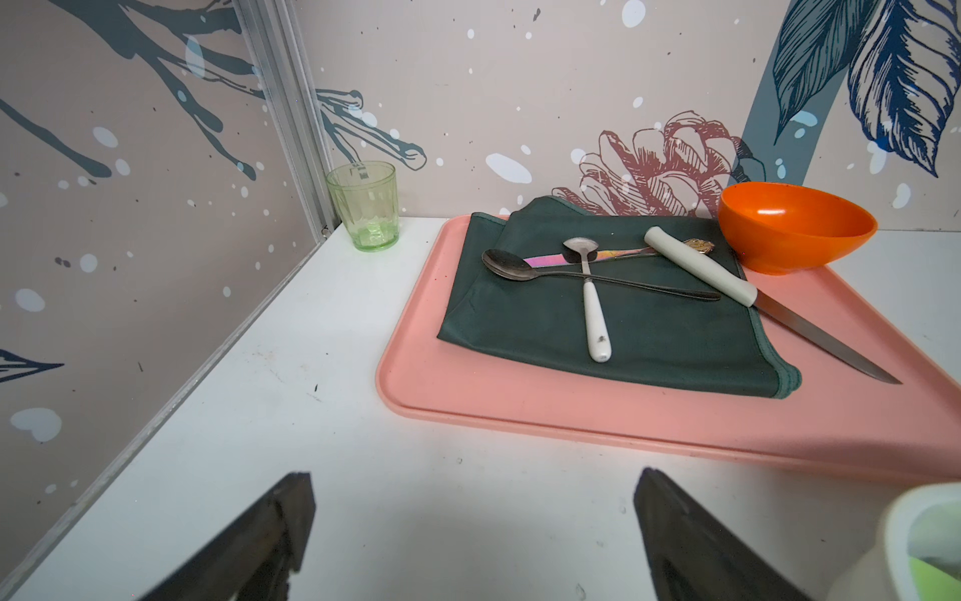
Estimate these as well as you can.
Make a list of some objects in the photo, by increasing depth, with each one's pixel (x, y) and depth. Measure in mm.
pink tray: [842, 420], 211 mm
white handled spoon: [599, 348], 248 mm
dark green cloth: [723, 346], 255 mm
metal spoon: [507, 265], 328 mm
orange bowl: [749, 201], 347 mm

